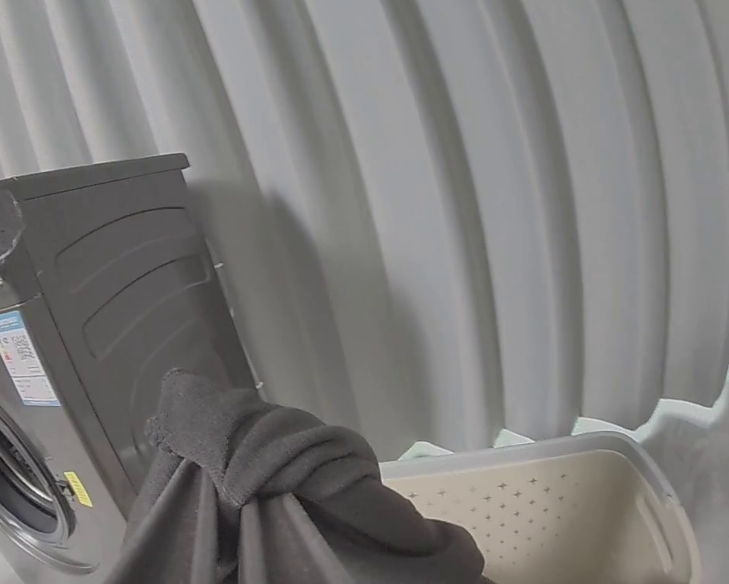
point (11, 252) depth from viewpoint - 276 mm
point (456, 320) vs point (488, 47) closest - Point (488, 47)
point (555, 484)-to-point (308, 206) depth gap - 228 mm
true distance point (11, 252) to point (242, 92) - 596 mm
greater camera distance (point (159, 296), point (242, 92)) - Point (242, 92)
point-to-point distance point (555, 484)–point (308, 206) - 606 mm
